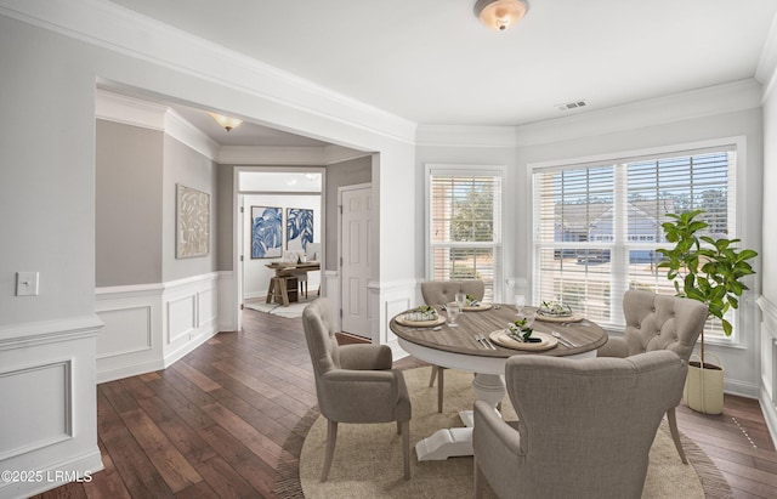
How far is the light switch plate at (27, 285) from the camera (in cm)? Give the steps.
Endpoints: (27, 271), (27, 296)
Physical size ≈ 12.8 cm
Size in pixels = 296 - 271 = 25 px
Focal length ≈ 370 px
Depth = focal length · physical size / size in pixels = 370 · 12.8 / 25 = 189.4 cm
